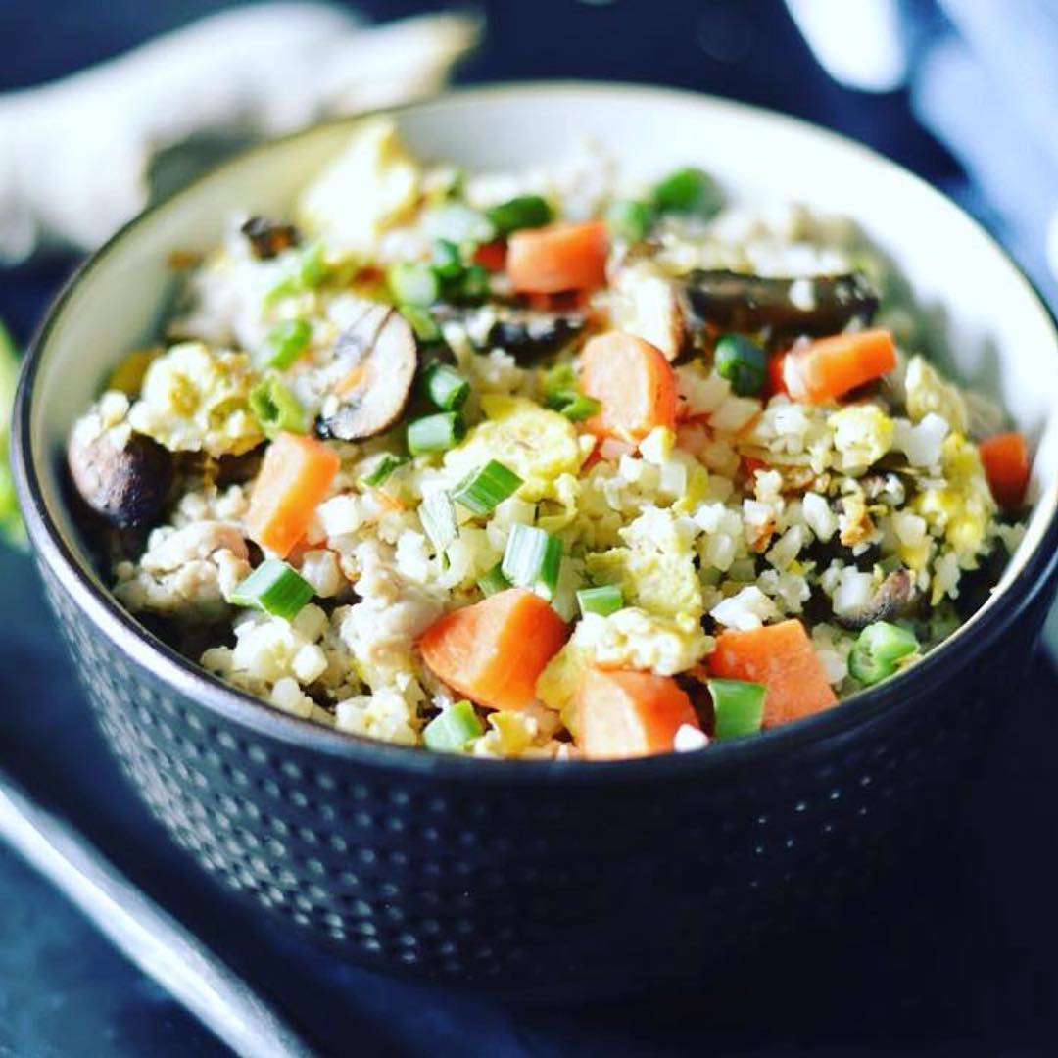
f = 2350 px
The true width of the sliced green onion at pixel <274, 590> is 0.01m.
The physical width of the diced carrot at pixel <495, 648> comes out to 0.02m.
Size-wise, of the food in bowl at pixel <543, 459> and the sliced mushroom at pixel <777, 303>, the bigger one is the food in bowl.
